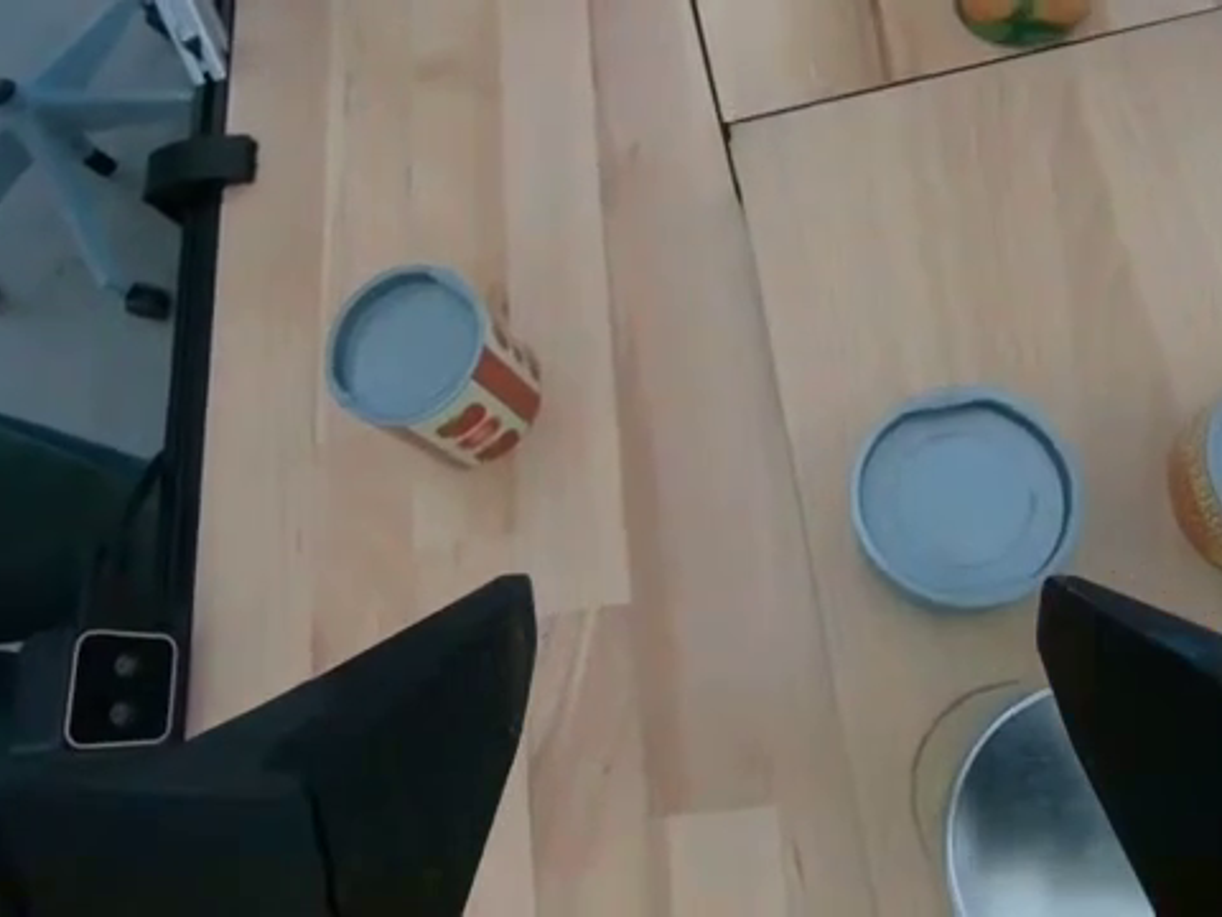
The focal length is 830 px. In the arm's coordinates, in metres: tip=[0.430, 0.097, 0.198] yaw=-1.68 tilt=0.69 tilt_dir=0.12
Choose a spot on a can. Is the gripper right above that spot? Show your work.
Can: at (431, 368)
Where the gripper would land: (846, 676)
Error right in the image: about -0.145 m
Error up in the image: about 0.109 m
Image right, in the arm's axes = (cos(yaw), sin(yaw)) = (cos(-1.68), sin(-1.68)) = (-0.109, -0.994)
Image up, in the arm's axes = (-sin(yaw), cos(yaw)) = (0.994, -0.109)
Move = error right * image right + error up * image up = -0.145 * (-0.109, -0.994) + 0.109 * (0.994, -0.109) = (0.124, 0.132) m
Goal = tip + move = (0.430, 0.097) + (0.124, 0.132) = (0.554, 0.229) m
Distance to move = sqrt(0.124^2 + 0.132^2) = 0.181 m
Lined up (within 0.02 m)? 0.181 >= 0.02, so no
